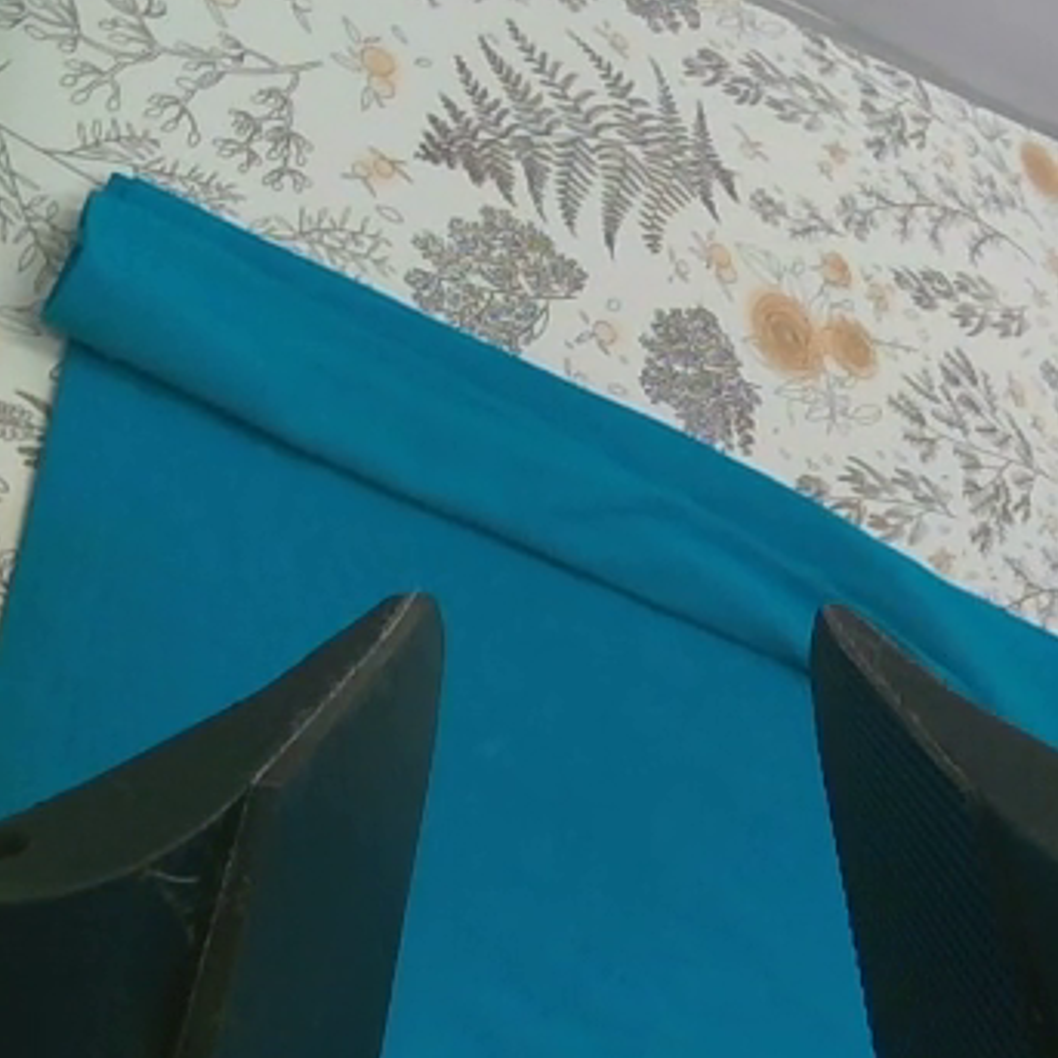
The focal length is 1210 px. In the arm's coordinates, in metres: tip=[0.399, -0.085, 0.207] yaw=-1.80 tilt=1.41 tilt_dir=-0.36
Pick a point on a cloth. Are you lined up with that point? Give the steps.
Cloth: pixel (627, 1010)
Where the gripper would land if lowered vertically: (131, 855)
Offset right in the picture ≈ 0.146 m
Offset up in the picture ≈ -0.027 m
Picture right, in the arm's axes = (cos(yaw), sin(yaw)) = (cos(-1.80), sin(-1.80)) = (-0.227, -0.974)
Picture up, in the arm's axes = (-sin(yaw), cos(yaw)) = (0.974, -0.227)
Move = offset right × picture right + offset up × picture up = 0.146 × (-0.227, -0.974) + (-0.027) × (0.974, -0.227) = (-0.059, -0.136) m
Target = tip + move = (0.399, -0.085) + (-0.059, -0.136) = (0.340, -0.221) m
Distance to move = √((-0.059)² + (-0.136)²) = 0.148 m
Lined up (within 0.02 m)? 0.148 ≥ 0.02, so no
